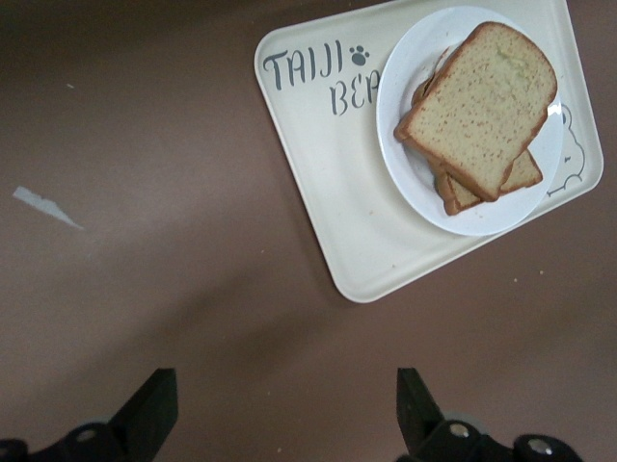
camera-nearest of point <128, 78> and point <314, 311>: Point <128, 78>.
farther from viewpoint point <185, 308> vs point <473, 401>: Point <473, 401>.
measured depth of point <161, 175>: 0.315 metres.
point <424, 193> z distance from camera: 0.366 metres.
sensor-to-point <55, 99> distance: 0.289 metres.
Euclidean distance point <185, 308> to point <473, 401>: 0.335 metres.
